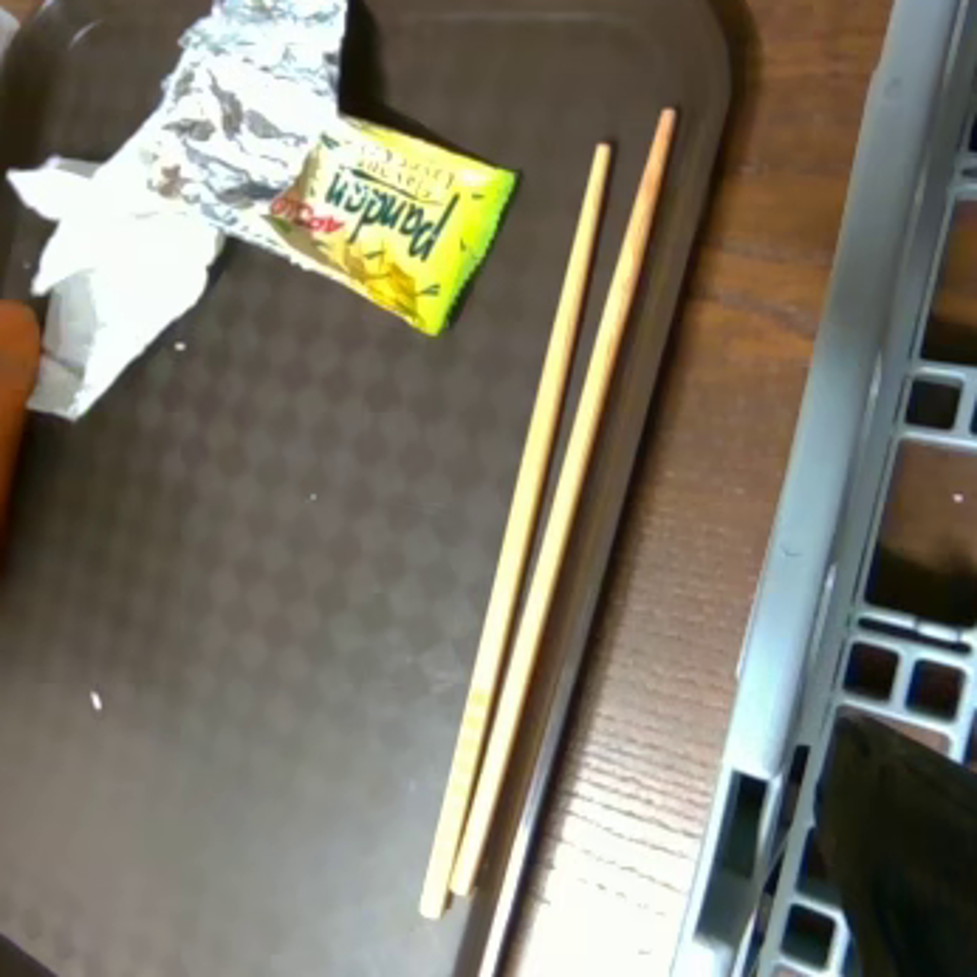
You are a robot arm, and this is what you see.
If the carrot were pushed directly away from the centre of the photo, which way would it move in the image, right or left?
Left
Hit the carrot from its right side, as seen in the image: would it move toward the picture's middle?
No
